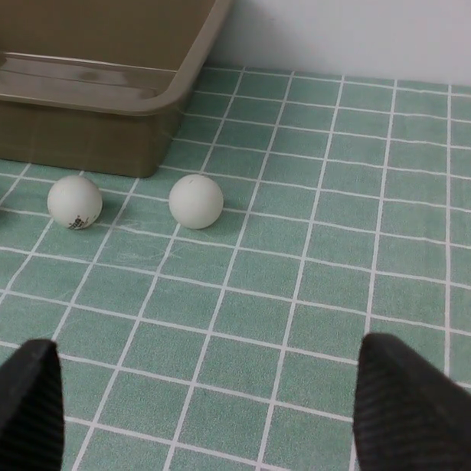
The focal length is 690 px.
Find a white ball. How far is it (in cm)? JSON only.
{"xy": [195, 194], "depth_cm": 49.6}
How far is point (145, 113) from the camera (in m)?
0.48
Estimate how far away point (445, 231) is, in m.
0.51
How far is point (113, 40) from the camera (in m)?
0.69
